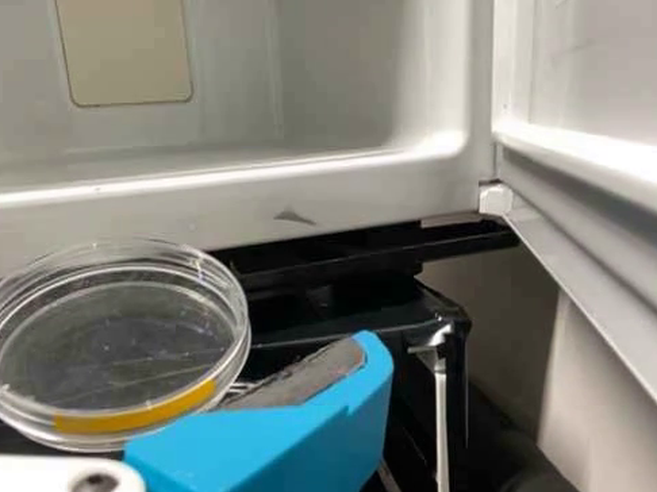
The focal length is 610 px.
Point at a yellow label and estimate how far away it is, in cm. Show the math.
Position in the image: (173, 407)
Edge pixels: (60, 431), (211, 395)
Span in pixels = √((211 - 60)² + (431 - 395)²) = 155 px
Actual span ≈ 4.5 cm
Depth = focal length · actual span / span in pixels = 610 · 4.5 / 155 = 17.7 cm
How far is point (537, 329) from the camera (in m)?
0.373
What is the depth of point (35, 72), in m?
0.488
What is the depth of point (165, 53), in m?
0.518
